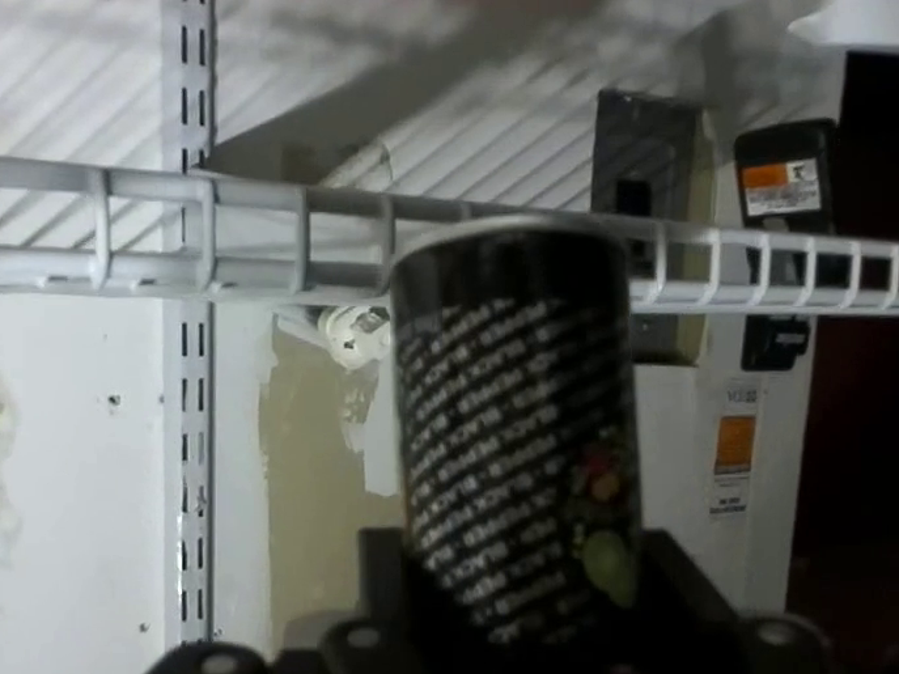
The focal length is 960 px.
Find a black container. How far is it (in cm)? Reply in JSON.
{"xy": [509, 284], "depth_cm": 14.5}
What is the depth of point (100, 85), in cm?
50.6
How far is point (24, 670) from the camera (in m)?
0.555
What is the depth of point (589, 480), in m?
0.143
